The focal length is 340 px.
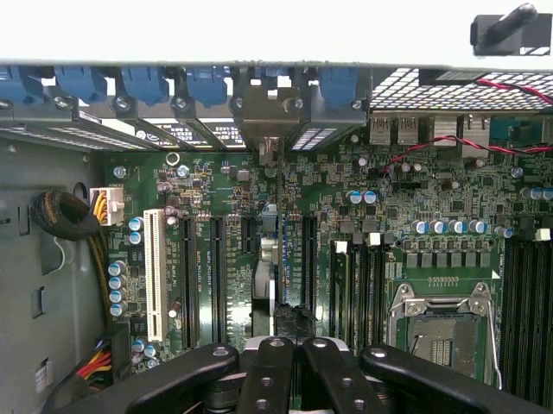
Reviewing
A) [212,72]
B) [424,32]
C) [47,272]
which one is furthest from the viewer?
[47,272]

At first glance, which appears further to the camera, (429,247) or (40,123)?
(429,247)

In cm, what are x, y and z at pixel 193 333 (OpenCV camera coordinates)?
(-5.6, 8.5, 23.4)

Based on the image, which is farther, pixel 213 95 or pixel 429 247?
pixel 429 247

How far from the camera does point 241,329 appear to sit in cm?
23.6

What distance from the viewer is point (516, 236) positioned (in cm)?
23.4

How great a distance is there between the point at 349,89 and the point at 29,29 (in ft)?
0.277

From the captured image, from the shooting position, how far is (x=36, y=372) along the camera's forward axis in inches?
6.67

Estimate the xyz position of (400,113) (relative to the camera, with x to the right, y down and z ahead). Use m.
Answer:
(0.073, -0.057, 0.198)

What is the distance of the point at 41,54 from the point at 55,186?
0.131 metres

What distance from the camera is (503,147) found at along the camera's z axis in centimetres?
23.1

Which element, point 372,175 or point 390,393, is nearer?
point 390,393

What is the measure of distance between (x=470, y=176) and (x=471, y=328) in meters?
0.108

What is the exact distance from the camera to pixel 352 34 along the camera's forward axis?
0.077 meters

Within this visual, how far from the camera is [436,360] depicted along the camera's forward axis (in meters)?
0.241

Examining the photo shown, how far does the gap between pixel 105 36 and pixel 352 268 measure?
0.652 ft

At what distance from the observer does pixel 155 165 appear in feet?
0.742

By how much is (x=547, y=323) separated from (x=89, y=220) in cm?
31.1

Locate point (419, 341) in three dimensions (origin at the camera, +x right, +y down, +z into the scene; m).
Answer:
(0.102, 0.092, 0.239)

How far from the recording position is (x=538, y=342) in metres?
0.242

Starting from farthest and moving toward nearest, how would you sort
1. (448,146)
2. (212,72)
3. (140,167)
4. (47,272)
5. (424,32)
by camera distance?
(140,167), (448,146), (47,272), (212,72), (424,32)

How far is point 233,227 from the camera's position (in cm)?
23.1

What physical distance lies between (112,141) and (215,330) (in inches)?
5.51
